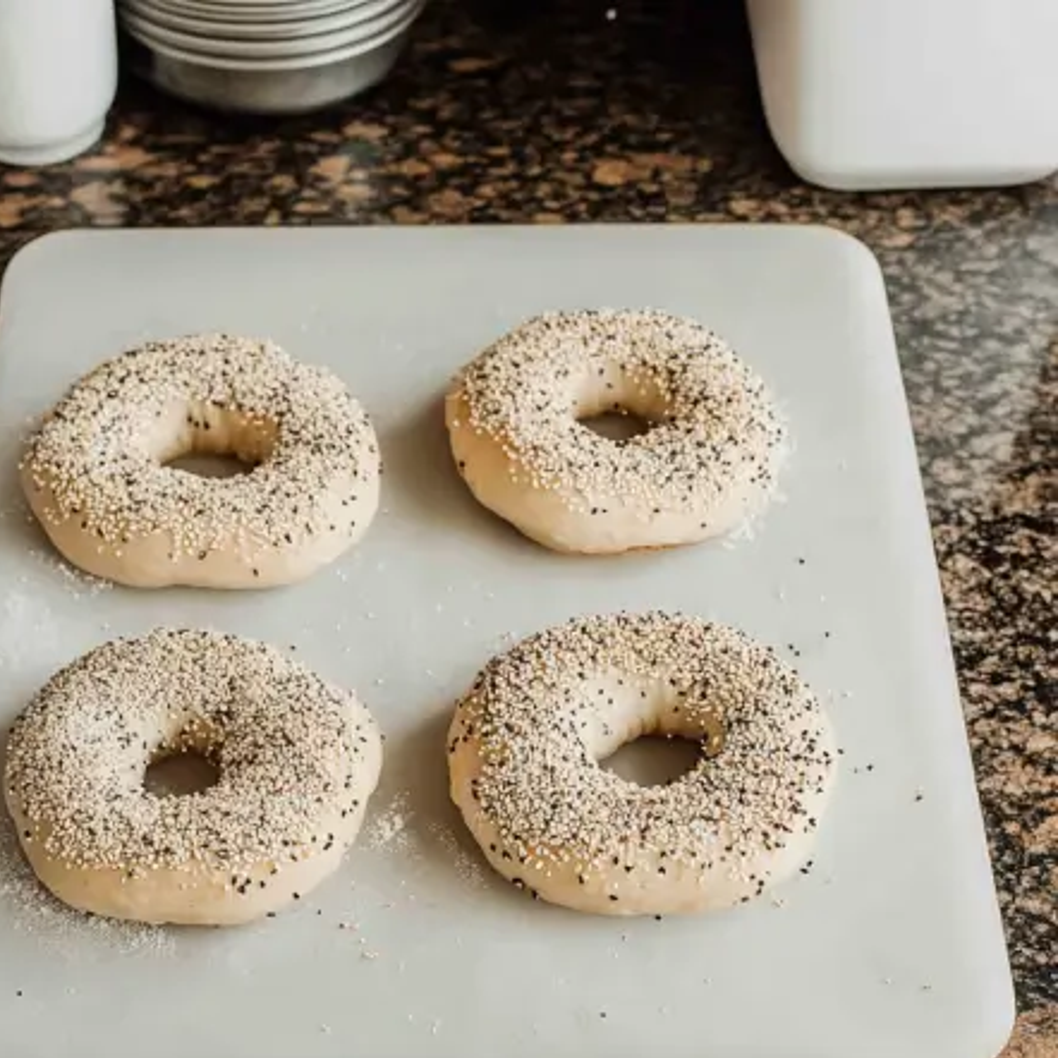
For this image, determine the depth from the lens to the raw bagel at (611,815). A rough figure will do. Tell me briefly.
Its depth is about 806 millimetres.

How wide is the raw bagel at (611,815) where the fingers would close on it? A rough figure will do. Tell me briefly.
It's about 105 millimetres across.

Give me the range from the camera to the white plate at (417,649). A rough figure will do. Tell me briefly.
Estimated at 865 millimetres.

